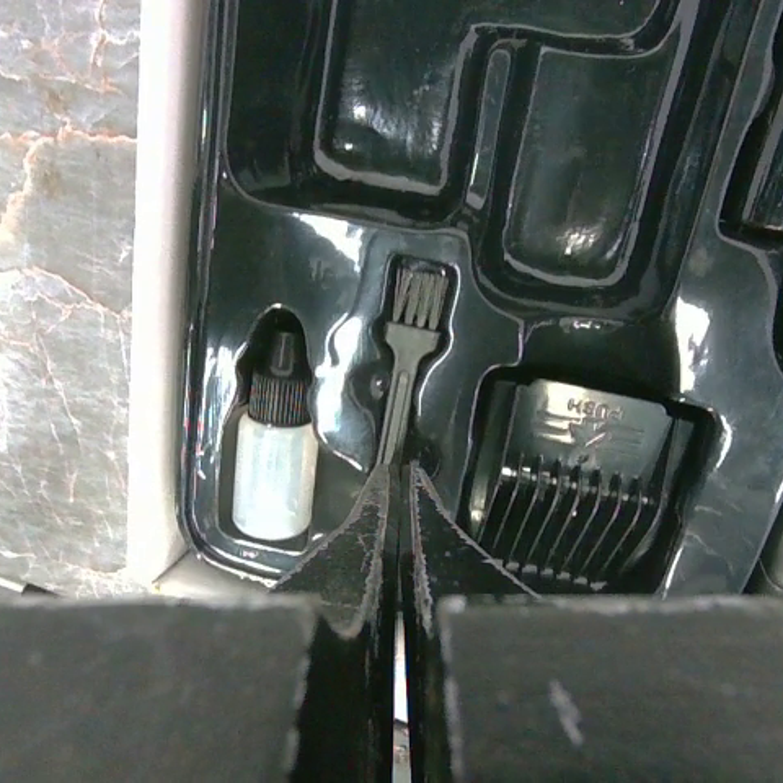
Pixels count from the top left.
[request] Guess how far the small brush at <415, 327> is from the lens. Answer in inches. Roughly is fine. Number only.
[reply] 6
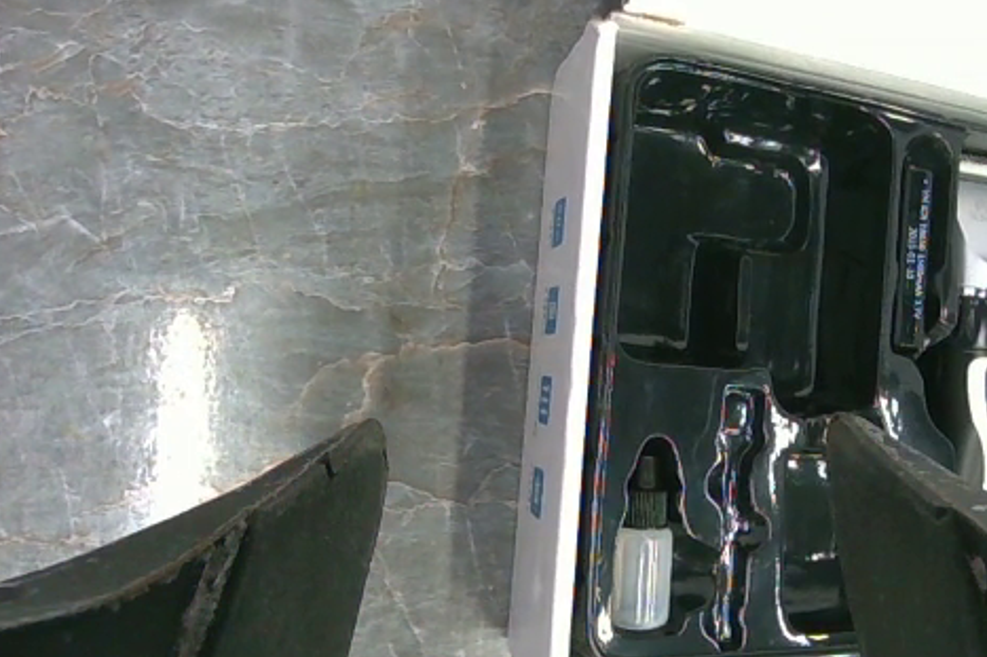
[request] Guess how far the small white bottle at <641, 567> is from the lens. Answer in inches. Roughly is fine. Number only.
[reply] 10
